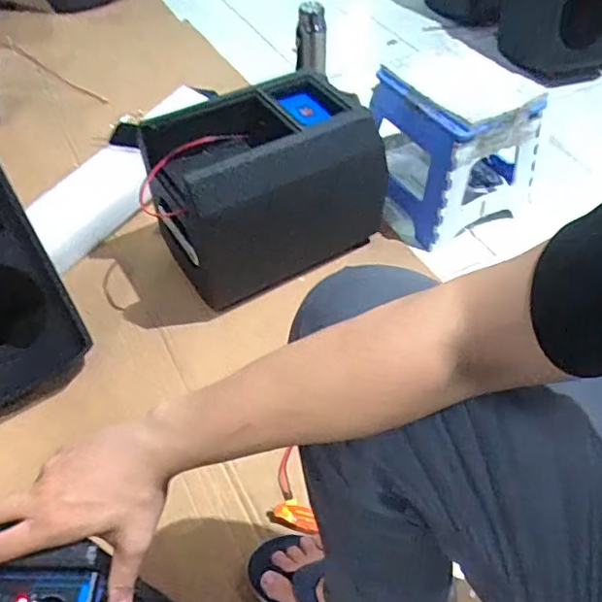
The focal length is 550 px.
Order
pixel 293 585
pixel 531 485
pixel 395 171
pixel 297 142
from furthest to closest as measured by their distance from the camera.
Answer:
pixel 395 171
pixel 297 142
pixel 293 585
pixel 531 485

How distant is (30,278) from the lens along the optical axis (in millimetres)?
824

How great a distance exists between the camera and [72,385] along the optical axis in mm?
926

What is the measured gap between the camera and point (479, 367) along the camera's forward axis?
322 millimetres

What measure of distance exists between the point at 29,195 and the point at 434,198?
97.3 centimetres

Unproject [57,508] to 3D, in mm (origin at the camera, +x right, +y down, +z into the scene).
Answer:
(-171, 146, 385)

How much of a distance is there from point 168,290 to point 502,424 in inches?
30.69

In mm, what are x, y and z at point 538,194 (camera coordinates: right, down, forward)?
(539, -241, 1243)

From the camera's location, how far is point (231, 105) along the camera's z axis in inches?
36.18

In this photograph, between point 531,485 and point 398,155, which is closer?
point 531,485

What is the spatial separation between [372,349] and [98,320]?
0.808m

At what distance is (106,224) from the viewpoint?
1.126 m

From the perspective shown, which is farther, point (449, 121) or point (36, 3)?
point (36, 3)

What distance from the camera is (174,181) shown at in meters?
0.905

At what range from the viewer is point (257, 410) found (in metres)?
0.368

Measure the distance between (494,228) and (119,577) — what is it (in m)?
1.049

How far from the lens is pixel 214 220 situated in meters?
0.903

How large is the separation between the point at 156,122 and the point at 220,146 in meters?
0.112

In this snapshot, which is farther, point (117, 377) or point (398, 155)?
point (398, 155)

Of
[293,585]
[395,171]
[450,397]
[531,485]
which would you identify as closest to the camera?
[450,397]

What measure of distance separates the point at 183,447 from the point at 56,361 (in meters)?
0.623

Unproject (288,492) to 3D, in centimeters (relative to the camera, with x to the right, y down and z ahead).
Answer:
(-1.8, 28.9, 82.7)

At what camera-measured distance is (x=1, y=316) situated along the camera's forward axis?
846 mm
